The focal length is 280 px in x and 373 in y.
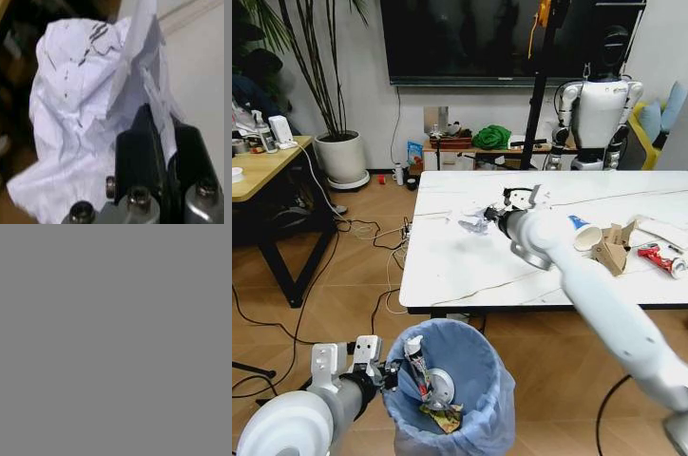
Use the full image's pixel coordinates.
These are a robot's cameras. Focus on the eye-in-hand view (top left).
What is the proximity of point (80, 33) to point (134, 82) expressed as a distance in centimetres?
5.2

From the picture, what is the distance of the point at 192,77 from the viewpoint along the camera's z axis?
0.34 meters

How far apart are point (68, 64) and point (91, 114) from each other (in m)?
0.03

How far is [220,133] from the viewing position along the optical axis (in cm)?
28.5

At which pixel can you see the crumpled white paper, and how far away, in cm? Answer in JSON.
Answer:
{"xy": [92, 108], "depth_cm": 16.6}

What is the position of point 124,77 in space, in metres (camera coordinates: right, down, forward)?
(0.006, -0.013, 0.143)

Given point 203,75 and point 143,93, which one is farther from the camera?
point 203,75

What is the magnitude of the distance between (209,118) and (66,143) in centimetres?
18.6

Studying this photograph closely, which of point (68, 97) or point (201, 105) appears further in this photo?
point (201, 105)

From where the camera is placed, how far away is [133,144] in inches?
4.60

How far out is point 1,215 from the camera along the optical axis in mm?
1850

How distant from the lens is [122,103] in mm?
146

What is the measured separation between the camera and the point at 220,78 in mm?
317

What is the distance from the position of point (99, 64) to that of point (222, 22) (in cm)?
25.0

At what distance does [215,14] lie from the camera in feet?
1.21

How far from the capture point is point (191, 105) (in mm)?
326

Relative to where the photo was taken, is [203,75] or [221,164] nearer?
[221,164]

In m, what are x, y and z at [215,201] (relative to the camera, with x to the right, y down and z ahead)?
(0.035, 0.022, 0.091)
